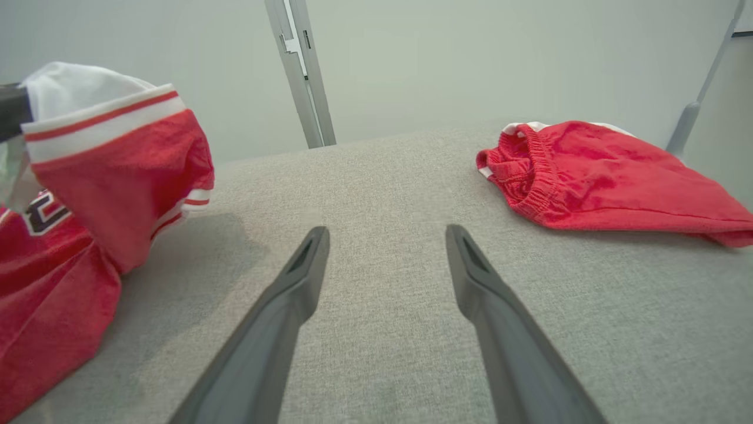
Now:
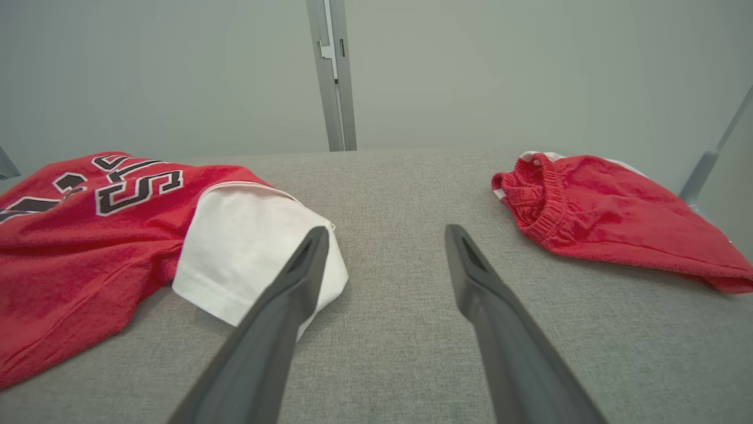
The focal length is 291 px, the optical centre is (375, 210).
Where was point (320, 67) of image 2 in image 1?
[286, 62]
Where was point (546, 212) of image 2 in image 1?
[536, 185]
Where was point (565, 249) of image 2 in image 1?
[560, 222]
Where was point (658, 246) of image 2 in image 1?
[657, 207]
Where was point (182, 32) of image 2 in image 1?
[137, 43]
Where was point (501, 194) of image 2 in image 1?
[487, 172]
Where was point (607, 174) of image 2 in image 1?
[594, 138]
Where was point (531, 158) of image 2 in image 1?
[514, 131]
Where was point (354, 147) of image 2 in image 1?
[332, 139]
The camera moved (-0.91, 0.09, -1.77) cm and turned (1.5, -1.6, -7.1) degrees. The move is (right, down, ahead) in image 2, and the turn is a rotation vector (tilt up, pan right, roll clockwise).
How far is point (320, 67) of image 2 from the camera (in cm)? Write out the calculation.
In image 1: (286, 62)
Lens distortion: small
With the camera's turn undone = (286, 62) rotated by (-1.5, 1.6, 7.1) degrees = (314, 63)
Disparity in x = 314 - 320 = -6 px, too small to triangulate
Estimated depth: about 66.7 cm
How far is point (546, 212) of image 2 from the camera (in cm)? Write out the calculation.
In image 1: (536, 185)
Lens distortion: small
With the camera's turn undone = (536, 185) rotated by (-1.5, 1.6, 7.1) degrees = (548, 213)
Disparity in x = 548 - 546 = 2 px, too small to triangulate
Estimated depth: about 24.4 cm
